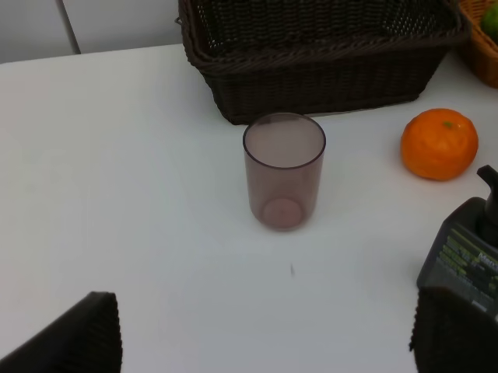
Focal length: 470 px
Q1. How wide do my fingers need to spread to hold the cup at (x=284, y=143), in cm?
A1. 6.4 centimeters

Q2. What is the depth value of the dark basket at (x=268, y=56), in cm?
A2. 46.6 centimeters

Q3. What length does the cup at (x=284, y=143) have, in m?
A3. 0.109 meters

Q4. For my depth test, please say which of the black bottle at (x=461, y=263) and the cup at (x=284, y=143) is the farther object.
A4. the cup

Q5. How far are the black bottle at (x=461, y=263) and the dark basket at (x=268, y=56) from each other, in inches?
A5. 10.1 inches

